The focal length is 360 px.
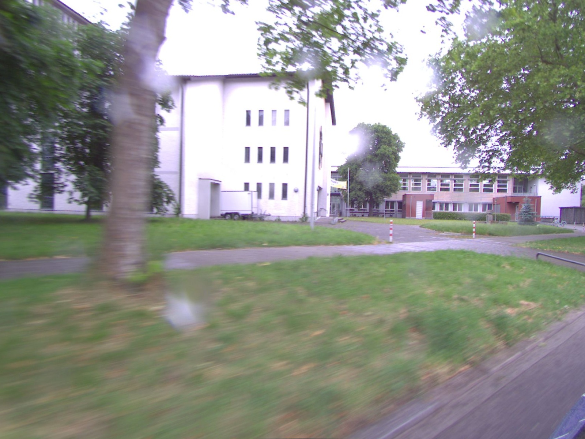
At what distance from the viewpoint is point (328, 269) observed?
6945mm

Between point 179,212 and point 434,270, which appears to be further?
point 179,212

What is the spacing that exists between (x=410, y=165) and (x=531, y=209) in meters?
26.1

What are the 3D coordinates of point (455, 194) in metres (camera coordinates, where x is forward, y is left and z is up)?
(63.27, -28.75, 4.21)

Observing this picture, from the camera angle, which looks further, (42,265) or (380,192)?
(380,192)

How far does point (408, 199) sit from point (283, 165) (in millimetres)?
33316

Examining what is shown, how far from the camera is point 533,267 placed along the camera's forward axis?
8661 mm

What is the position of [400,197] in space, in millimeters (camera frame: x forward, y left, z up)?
(65110, -19677, 3851)

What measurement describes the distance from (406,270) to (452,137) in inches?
769

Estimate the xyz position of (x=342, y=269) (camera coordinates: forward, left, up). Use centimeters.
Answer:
(697, -97, -92)

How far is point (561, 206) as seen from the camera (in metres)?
60.0

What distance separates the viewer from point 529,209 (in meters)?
46.4

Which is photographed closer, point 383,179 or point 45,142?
point 45,142

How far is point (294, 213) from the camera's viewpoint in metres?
30.3

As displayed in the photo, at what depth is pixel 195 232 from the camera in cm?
1351

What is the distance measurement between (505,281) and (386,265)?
2.29m

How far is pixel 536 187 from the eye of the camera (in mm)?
61923

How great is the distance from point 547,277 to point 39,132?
14581mm

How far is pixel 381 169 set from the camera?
55.1m

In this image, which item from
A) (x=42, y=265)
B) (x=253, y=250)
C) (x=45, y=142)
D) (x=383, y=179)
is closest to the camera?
(x=42, y=265)

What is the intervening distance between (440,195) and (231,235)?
194 feet

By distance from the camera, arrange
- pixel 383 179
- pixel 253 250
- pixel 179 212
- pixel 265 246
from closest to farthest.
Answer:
pixel 253 250 → pixel 265 246 → pixel 179 212 → pixel 383 179

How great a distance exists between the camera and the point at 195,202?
1063 inches
